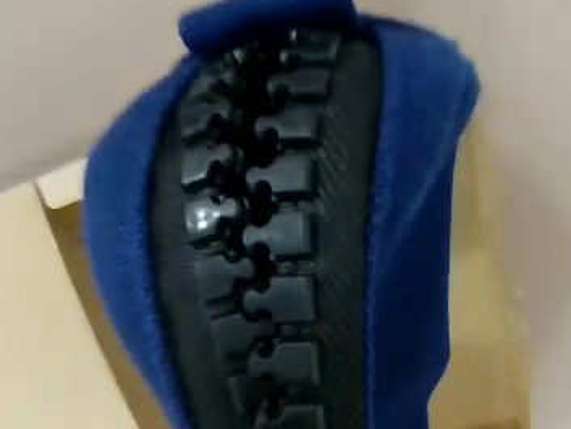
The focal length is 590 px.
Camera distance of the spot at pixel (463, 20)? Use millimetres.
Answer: Approximately 280 millimetres
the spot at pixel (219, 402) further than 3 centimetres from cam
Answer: Yes
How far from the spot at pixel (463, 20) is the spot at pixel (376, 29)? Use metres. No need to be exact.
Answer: Approximately 0.22 metres
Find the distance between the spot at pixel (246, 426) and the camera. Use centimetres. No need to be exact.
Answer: Approximately 7 centimetres
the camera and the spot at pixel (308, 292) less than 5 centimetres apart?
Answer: No
